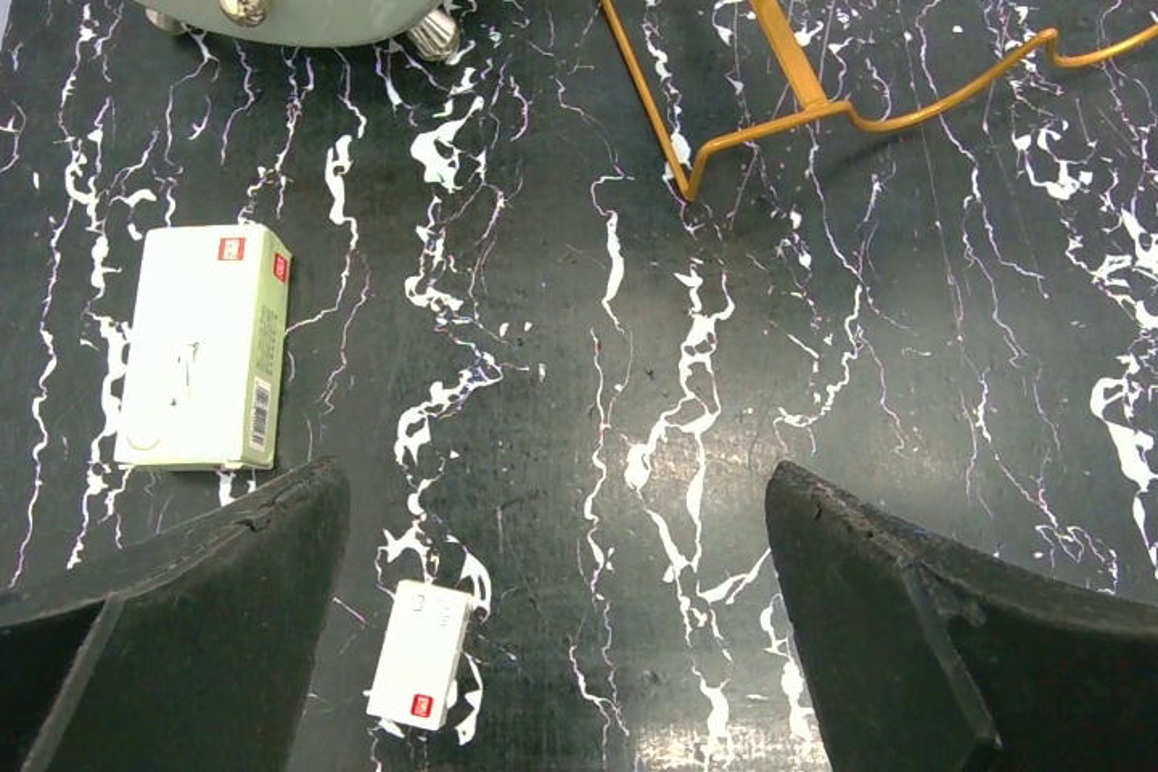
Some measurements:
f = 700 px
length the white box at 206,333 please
0.113 meters
